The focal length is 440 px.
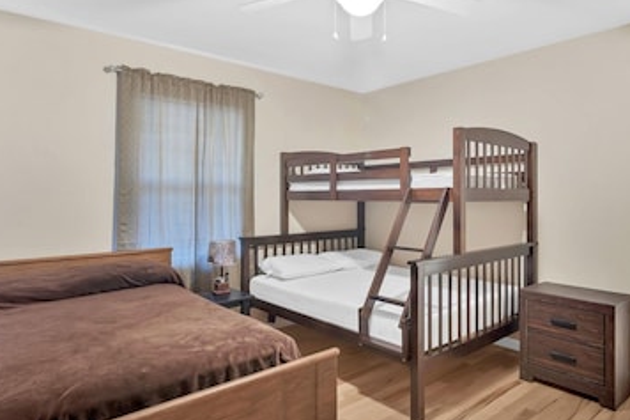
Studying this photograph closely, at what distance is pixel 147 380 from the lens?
162 centimetres

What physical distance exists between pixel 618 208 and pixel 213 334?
8.62 feet

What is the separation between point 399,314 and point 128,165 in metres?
2.19

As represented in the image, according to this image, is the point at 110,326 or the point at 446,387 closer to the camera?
the point at 110,326

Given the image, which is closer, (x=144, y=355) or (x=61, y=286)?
(x=144, y=355)

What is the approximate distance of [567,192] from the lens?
2.98m

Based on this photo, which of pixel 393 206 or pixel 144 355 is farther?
pixel 393 206

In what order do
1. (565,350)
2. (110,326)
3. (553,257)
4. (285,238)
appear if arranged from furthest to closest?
(285,238) → (553,257) → (565,350) → (110,326)

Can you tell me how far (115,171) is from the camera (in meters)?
3.35

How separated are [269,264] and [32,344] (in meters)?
1.87

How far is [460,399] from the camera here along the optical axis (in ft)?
8.62

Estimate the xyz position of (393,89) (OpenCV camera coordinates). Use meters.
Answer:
(0.85, -1.26, 4.40)

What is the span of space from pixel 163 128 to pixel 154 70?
0.46 meters

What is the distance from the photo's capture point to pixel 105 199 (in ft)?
10.9

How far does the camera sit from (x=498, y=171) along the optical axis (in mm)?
2952

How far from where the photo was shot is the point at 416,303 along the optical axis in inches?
92.1

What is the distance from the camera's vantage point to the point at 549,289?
2.82 meters

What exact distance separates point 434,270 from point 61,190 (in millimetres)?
2507

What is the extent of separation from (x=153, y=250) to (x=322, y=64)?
205 cm

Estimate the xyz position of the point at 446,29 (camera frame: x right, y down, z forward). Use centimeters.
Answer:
(93, -126, 287)

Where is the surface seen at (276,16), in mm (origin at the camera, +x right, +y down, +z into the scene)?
(-226, -1264, 2823)

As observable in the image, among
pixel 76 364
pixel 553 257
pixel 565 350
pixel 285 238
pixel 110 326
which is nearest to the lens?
pixel 76 364

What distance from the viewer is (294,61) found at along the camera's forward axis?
3756mm
